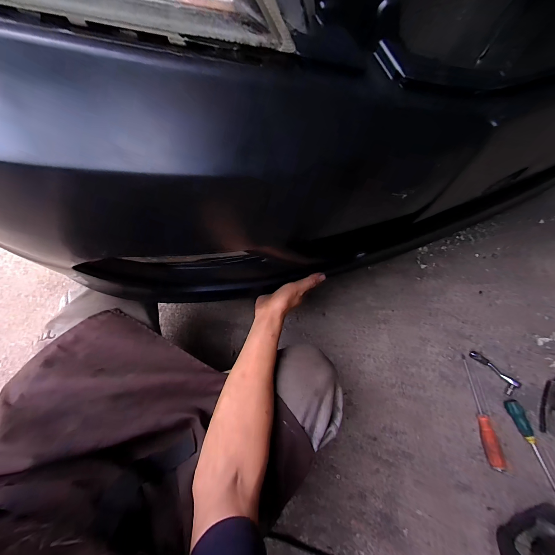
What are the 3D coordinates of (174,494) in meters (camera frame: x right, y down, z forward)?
(-0.140, 0.298, 0.365)

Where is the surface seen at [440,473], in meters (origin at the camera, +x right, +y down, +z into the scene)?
(0.375, 0.452, 0.618)

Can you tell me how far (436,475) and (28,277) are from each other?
4.159ft

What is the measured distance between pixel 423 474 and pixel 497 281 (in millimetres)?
573

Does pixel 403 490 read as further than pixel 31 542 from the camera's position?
Yes

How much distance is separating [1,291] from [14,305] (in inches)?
3.18

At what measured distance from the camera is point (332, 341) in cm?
77.2

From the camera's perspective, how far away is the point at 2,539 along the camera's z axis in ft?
0.871

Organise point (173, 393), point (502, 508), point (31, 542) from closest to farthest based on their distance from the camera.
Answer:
1. point (31, 542)
2. point (173, 393)
3. point (502, 508)

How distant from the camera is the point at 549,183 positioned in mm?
596

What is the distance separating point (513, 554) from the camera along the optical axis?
468 mm

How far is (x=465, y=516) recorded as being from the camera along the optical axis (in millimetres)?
583

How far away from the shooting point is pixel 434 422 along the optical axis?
673mm

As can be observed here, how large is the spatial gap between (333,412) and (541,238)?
0.953m

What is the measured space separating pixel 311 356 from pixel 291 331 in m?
0.330

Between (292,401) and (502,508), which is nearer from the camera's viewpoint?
(292,401)

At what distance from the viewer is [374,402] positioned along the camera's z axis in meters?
0.701

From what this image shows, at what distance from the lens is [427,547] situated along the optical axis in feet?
1.837

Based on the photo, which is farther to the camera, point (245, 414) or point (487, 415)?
point (487, 415)

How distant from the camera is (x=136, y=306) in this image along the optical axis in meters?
0.549

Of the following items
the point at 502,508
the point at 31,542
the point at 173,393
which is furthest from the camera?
the point at 502,508

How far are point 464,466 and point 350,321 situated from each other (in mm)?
414

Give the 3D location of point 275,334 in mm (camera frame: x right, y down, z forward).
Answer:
(-3, 96, 452)
